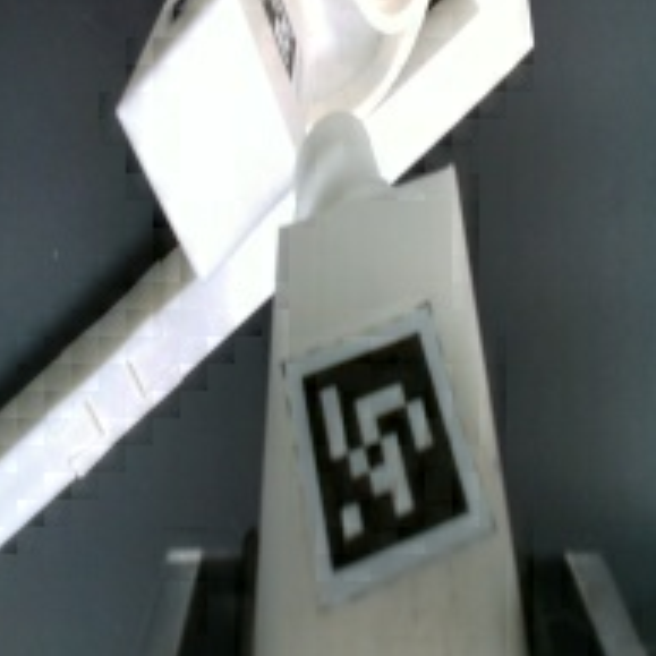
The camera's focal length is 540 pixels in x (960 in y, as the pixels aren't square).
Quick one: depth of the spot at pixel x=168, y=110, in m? 0.14m from the camera.
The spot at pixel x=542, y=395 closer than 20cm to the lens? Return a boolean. false
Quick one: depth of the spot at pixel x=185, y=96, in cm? Maybe 14cm.
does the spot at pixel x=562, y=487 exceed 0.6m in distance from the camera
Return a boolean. false
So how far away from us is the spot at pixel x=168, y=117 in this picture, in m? That's 0.14m.
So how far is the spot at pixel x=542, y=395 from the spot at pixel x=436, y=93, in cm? About 15cm apart.
